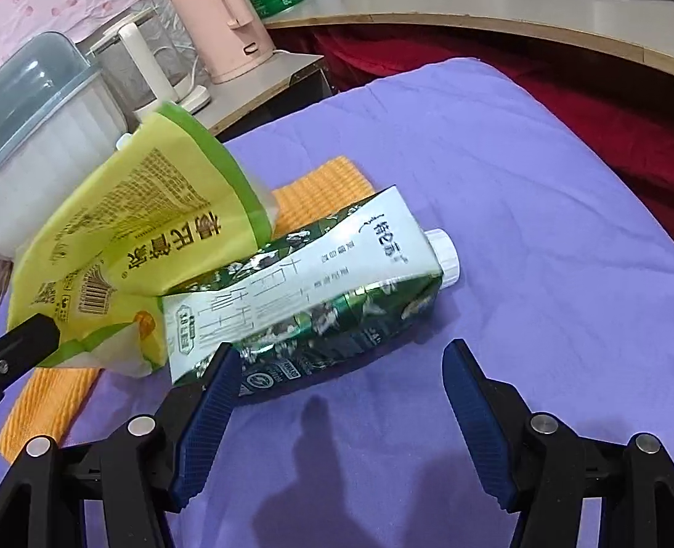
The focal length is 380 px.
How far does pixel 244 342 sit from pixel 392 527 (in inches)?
3.64

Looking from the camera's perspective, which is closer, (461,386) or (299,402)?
(461,386)

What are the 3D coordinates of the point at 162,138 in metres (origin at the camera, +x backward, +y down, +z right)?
(-0.130, -0.051, -0.067)

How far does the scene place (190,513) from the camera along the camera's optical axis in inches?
5.70

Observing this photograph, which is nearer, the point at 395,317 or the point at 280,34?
the point at 395,317

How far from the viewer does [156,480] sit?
0.064m

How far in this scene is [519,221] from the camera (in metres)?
0.183

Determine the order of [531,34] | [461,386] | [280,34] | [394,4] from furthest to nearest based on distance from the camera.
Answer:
1. [280,34]
2. [394,4]
3. [531,34]
4. [461,386]

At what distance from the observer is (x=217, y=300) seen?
0.161m

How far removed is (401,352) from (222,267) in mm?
88

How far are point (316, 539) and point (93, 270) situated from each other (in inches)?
5.97

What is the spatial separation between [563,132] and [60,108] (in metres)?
0.665

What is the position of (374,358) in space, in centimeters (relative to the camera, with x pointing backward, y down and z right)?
(-16.7, 3.8, 1.7)

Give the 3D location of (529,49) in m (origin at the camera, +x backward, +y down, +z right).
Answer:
(-0.356, -0.265, 0.230)

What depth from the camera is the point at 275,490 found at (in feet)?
0.469

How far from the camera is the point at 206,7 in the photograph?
1.750 feet

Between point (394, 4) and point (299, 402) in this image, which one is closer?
point (299, 402)

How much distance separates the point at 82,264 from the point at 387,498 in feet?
0.534

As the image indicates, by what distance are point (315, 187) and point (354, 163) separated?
0.141 feet

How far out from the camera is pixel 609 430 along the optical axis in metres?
0.109

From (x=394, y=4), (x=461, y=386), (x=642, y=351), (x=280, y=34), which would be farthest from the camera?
(x=280, y=34)

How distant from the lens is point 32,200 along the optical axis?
50.0 cm

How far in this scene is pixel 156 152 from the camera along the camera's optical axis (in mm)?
132
